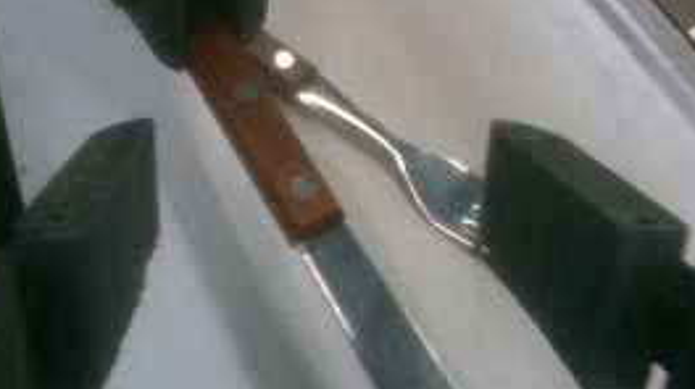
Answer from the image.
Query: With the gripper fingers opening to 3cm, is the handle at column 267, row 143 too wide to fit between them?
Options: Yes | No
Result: No
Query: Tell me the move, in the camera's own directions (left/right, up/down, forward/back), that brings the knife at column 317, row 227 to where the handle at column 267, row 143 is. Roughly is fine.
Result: Left by 1cm / up by 2cm / forward by 1cm
